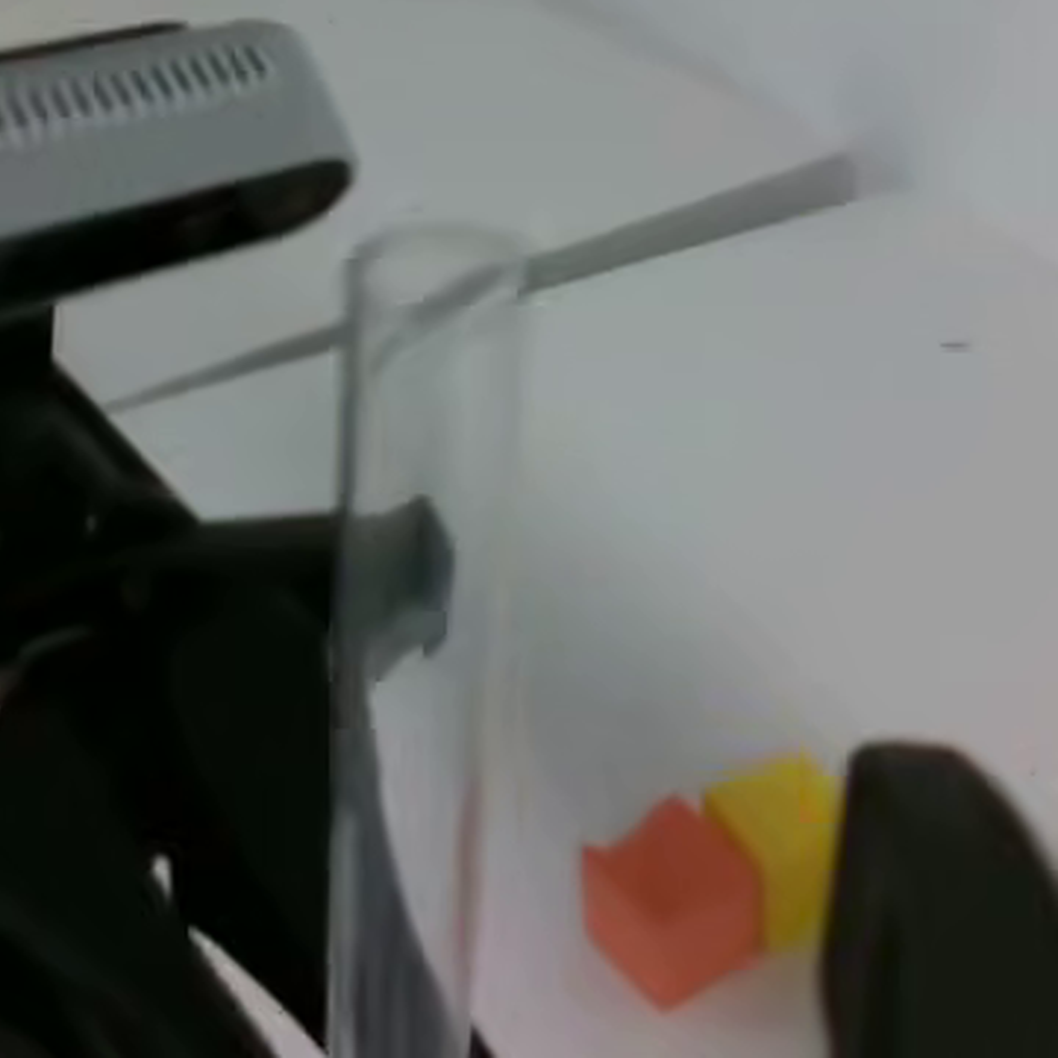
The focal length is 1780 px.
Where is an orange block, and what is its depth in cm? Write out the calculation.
Position in the image: (671, 897)
Opposite edges: (600, 946), (748, 857)
Size in pixels = √((748 - 600)² + (946 - 857)²) = 173 px
Actual size ≈ 4.9 cm
Depth = focal length · actual size / size in pixels = 1780 · 4.9 / 173 = 50.4 cm
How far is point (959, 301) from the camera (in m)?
0.801
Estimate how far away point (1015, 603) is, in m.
0.622
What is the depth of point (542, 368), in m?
0.780
